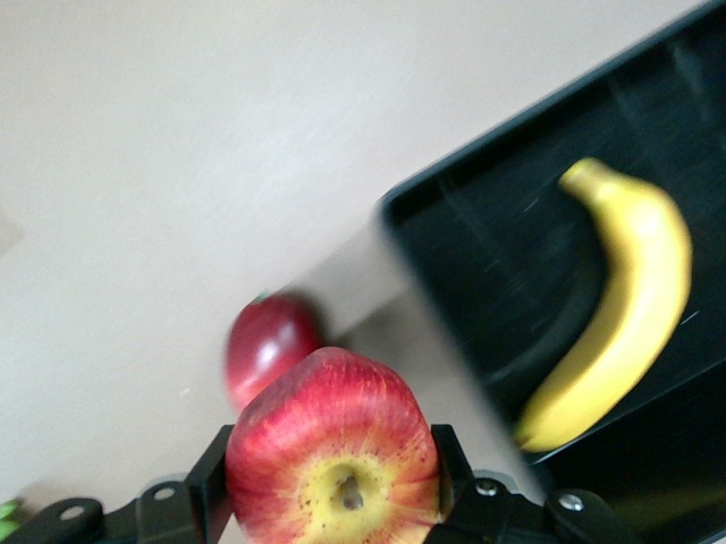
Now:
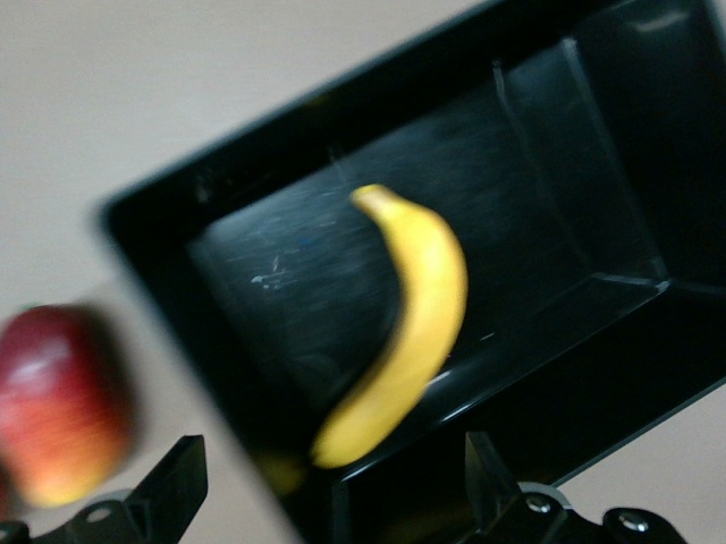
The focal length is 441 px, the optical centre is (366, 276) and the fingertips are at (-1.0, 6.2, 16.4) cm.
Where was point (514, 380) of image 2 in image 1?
[719, 360]
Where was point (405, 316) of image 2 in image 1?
[618, 296]
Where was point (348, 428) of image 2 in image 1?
[564, 411]
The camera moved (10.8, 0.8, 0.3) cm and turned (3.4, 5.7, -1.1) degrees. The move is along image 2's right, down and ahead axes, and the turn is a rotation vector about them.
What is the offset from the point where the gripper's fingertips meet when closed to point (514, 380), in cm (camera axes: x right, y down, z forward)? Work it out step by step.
In image 1: (719, 360)
Lens distortion: small
With the camera's turn undone = (719, 360) rotated by (-3.4, -5.7, 1.1) degrees = (654, 387)
Disparity in x = 654 - 514 = 140 px
Pixels from centre = 654 - 366 = 288 px
Depth = (focal length * move right - pixels from centre * move ahead) / disparity = (441 * 10.8 - 288 * 0.3) / 140 = (4762.8 - 86.4) / 140 = 4676.4 / 140 = 33.4 cm
Right of the camera = (x - centre x) * depth / focal length = (514 - 366) * 33.4 / 441 = 11.2 cm
Down from the camera = (y - centre y) * depth / focal length = (380 - 276) * 33.4 / 441 = 7.9 cm
From the fingertips = (right, down, depth) - fingertips = (11.2, 7.9, 33.4) - (-1.0, 6.2, 16.4) = (12.2, 1.7, 17.0) cm
Between the fingers? no
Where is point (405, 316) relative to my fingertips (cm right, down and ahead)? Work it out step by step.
In image 1: (618, 296)
Lens distortion: small
With the camera's turn undone = (618, 296) rotated by (-3.4, -5.7, 1.1) degrees = (563, 325)
Disparity in x = 563 - 405 = 158 px
Pixels from centre = 563 - 366 = 197 px
Depth = (focal length * move right - pixels from centre * move ahead) / disparity = (441 * 10.8 - 197 * 0.3) / 158 = (4762.8 - 59.1) / 158 = 4703.7 / 158 = 29.8 cm
Right of the camera = (x - centre x) * depth / focal length = (405 - 366) * 29.8 / 441 = 2.6 cm
Down from the camera = (y - centre y) * depth / focal length = (316 - 276) * 29.8 / 441 = 2.7 cm
From the fingertips = (right, down, depth) - fingertips = (2.6, 2.7, 29.8) - (-1.0, 6.2, 16.4) = (3.6, -3.5, 13.4) cm
Between the fingers? no
